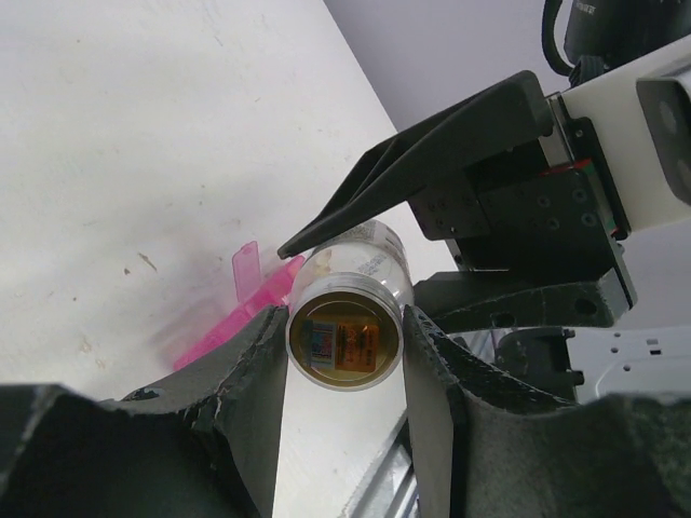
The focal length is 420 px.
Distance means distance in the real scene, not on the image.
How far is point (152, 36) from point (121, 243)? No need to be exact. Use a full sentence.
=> In the real scene, point (152, 36) and point (121, 243) are separated by 8 inches, point to point.
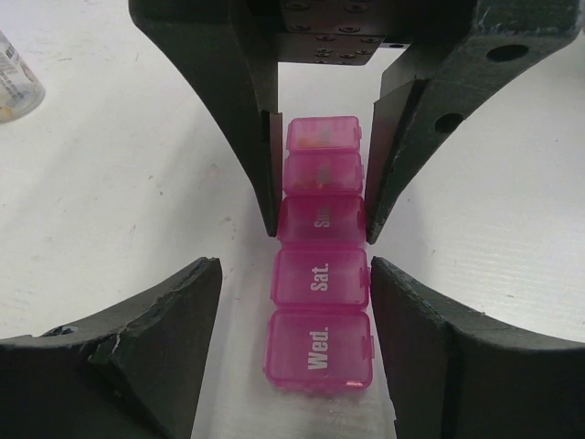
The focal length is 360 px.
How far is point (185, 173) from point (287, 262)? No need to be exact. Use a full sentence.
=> In the real scene, point (185, 173) and point (287, 262) are separated by 4 inches, point to point.
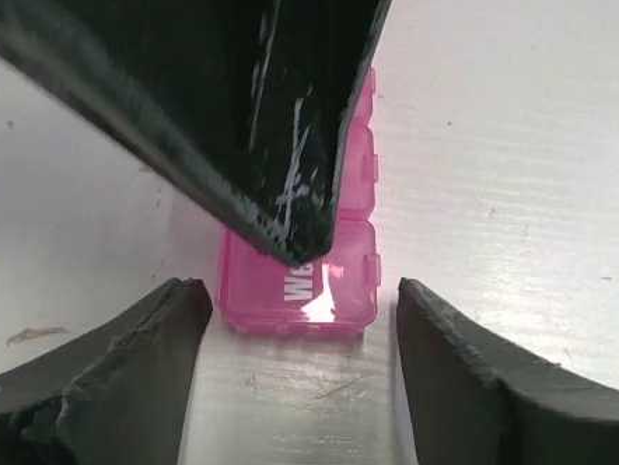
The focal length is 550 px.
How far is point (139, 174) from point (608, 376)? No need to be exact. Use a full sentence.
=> In the real scene, point (139, 174) and point (608, 376) are separated by 6 inches, point to point.
